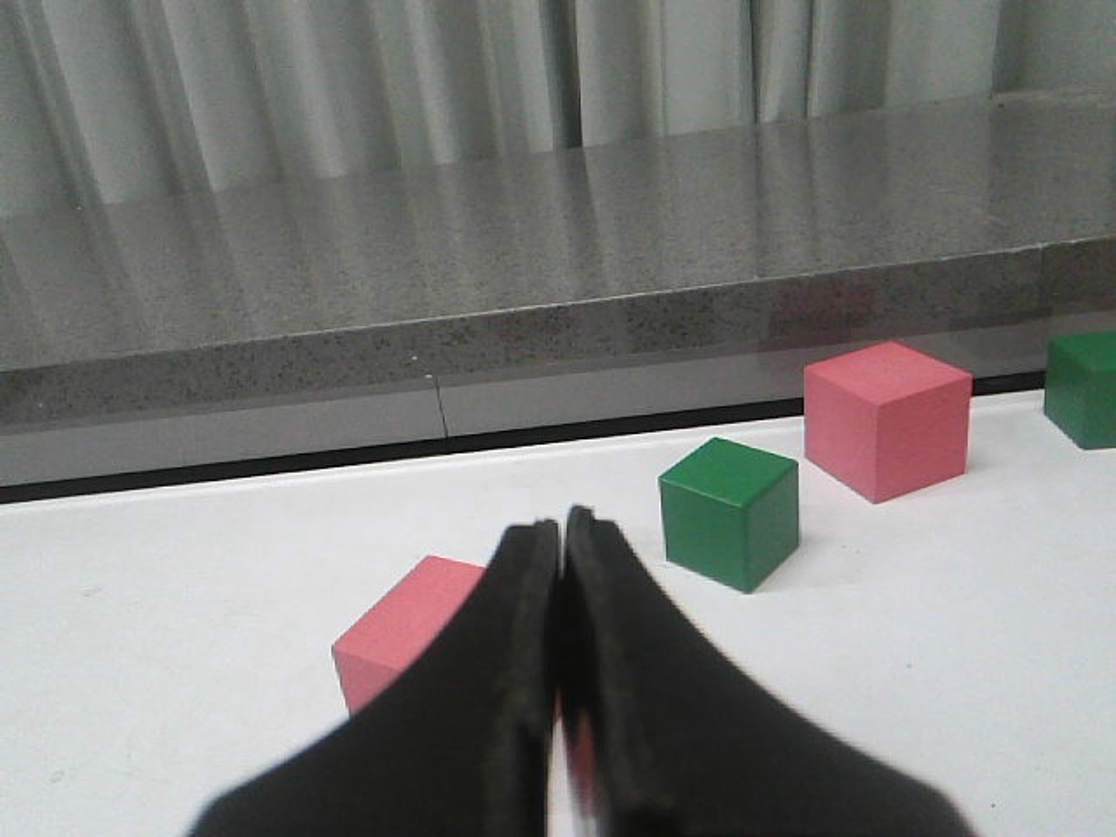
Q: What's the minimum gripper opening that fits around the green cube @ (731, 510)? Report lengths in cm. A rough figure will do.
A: That'd be about 7 cm.
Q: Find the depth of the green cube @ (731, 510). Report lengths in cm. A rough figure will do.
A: Depth: 39 cm.
